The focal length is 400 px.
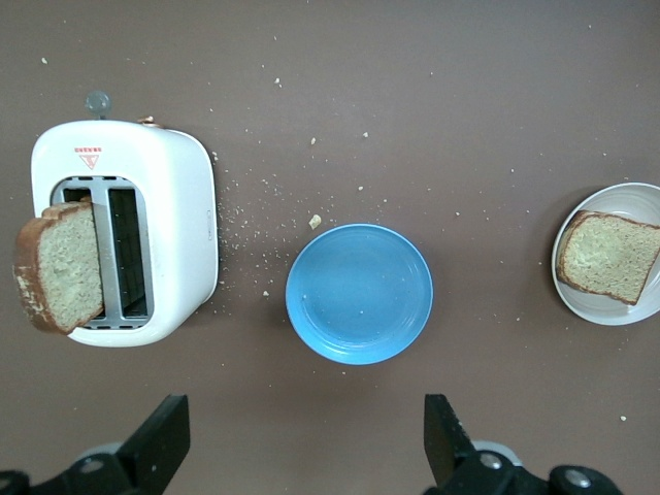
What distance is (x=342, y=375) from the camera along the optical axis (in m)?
0.586

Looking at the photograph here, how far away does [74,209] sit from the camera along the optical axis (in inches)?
13.76

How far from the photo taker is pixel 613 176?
1.761ft

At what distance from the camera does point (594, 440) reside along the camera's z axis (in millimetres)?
620

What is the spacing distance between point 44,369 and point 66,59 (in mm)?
426

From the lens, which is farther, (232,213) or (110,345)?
(232,213)

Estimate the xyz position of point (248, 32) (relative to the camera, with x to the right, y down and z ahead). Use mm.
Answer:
(-106, -271, 490)

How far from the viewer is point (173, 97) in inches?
19.77

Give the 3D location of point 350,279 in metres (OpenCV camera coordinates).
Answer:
(0.023, 0.038, 0.550)

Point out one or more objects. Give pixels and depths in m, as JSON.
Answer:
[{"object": "blue plate", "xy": [359, 294], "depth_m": 0.555}, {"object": "toaster", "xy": [166, 216], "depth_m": 0.377}]

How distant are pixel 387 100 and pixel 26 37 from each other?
448 millimetres

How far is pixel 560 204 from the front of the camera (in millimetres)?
543

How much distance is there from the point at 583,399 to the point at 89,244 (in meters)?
0.692

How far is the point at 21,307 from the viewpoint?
553 mm

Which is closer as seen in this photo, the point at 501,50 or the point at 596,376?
the point at 501,50

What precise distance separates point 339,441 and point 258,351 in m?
0.192

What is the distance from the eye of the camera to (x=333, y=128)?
515 millimetres
